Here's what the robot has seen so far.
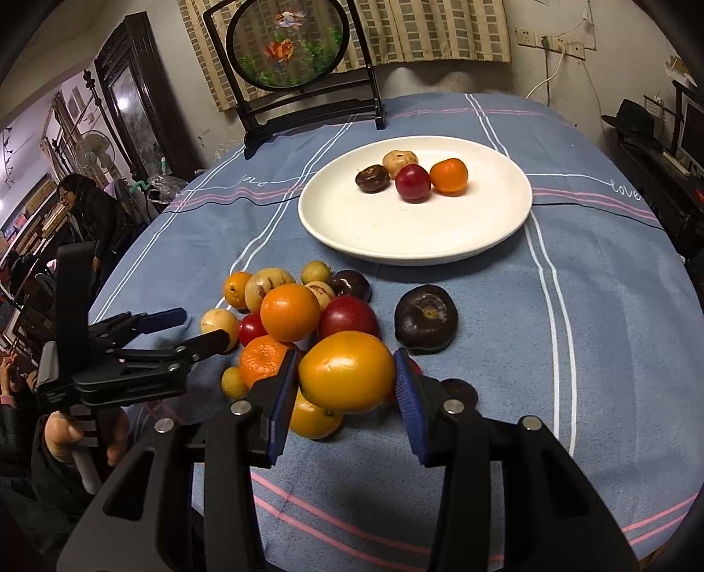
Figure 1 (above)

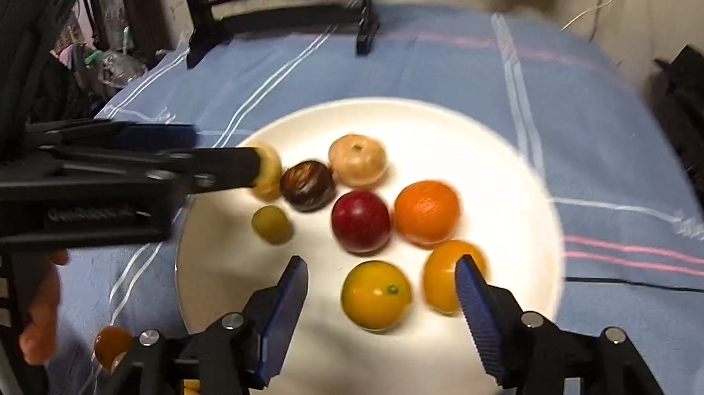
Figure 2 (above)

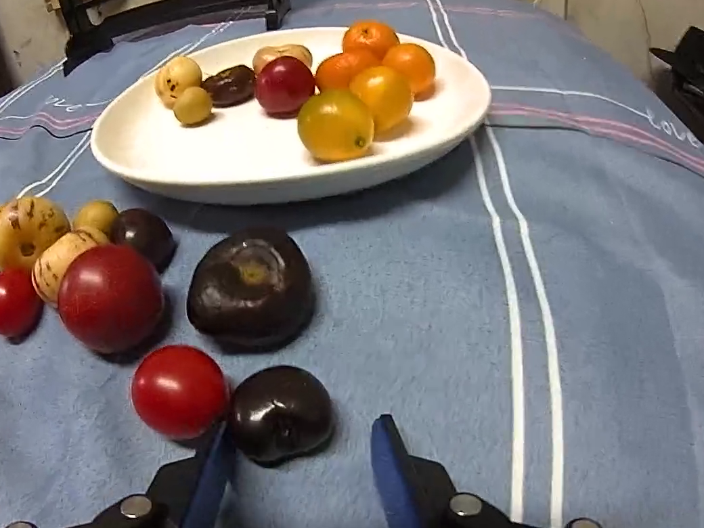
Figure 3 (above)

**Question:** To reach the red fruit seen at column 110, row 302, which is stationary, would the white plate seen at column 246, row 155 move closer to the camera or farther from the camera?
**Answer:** Closer

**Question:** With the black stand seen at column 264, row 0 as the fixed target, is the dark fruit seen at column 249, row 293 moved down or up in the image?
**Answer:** Up

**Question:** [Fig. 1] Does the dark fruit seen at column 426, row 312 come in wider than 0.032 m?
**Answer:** Yep

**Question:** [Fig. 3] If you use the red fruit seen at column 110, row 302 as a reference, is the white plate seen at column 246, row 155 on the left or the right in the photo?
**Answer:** Right

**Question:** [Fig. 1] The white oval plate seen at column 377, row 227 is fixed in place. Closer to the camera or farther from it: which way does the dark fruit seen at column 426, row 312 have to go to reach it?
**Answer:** Farther

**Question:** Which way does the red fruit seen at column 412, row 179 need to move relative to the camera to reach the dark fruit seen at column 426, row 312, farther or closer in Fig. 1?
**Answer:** Closer

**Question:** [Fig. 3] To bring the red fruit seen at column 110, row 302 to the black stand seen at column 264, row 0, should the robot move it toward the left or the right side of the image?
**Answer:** Right

